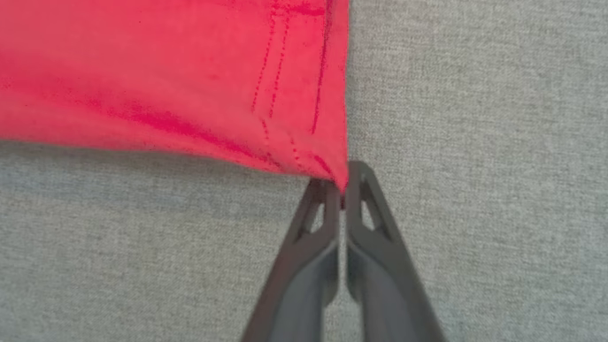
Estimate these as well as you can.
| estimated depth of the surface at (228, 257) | 172 millimetres |
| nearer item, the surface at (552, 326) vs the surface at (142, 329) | the surface at (552, 326) |
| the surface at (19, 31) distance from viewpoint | 163 millimetres |
